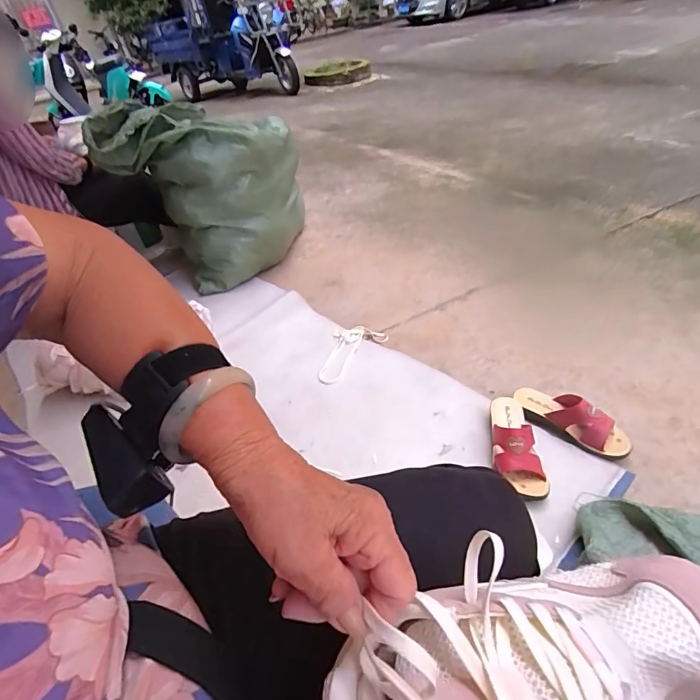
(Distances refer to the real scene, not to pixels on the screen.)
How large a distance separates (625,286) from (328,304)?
0.884 meters

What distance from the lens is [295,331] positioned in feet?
4.151

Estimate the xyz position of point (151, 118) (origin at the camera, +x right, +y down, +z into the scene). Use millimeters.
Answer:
(-566, -660, 1248)

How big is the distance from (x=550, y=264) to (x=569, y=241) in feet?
0.903

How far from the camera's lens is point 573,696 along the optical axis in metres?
0.207

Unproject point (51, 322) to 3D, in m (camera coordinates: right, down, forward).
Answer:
(-0.188, -0.017, 0.276)

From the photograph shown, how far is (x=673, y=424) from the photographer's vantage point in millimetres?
882

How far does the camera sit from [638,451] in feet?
2.753

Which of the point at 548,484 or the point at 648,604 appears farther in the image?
the point at 548,484

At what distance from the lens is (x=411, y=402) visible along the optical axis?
983 millimetres

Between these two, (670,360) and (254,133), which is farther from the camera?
(254,133)

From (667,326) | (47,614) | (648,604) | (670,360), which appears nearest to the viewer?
(47,614)

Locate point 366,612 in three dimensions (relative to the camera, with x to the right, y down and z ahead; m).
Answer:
(0.008, 0.133, 0.222)

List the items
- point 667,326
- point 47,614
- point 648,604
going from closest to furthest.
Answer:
point 47,614, point 648,604, point 667,326

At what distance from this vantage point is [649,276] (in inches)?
51.98

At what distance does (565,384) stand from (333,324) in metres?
0.629

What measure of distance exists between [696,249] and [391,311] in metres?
1.041

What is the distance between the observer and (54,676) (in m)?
0.162

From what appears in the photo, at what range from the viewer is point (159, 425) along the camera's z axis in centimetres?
24.3

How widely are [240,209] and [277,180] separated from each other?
1.080 ft

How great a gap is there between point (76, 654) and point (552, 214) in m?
1.869

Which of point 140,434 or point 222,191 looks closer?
point 140,434

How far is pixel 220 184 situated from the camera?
1.301m
